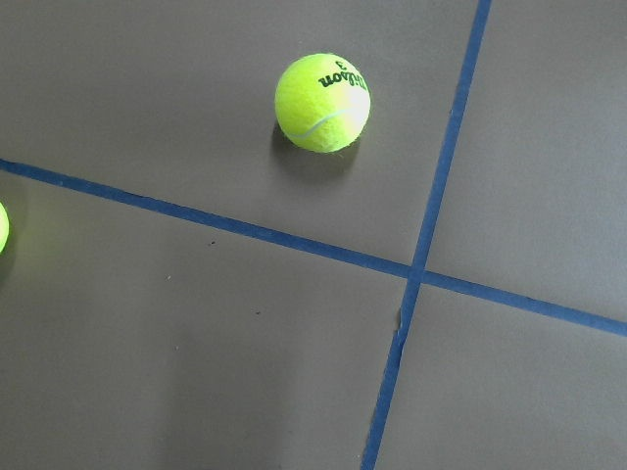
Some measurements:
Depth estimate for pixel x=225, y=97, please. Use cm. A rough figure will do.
About 36 cm.

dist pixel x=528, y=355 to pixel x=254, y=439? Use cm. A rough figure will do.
About 22 cm.

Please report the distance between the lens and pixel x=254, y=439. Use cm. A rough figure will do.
About 34 cm.

